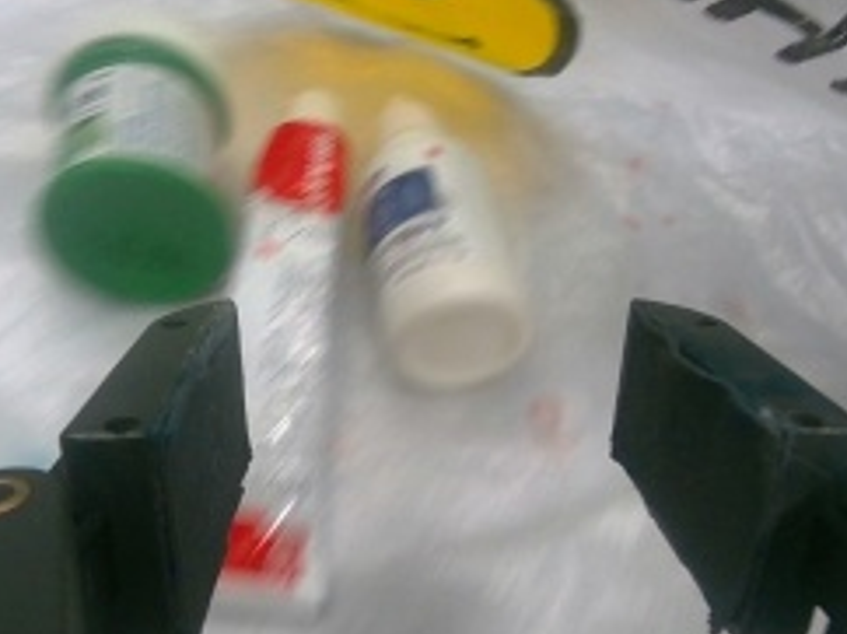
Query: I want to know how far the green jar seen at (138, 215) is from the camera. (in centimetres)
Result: 15.3 cm.
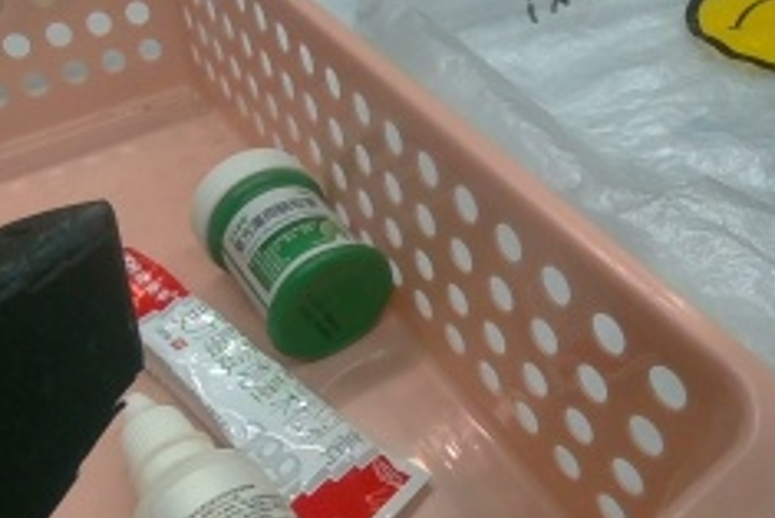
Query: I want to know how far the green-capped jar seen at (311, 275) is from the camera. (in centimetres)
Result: 19.0 cm.
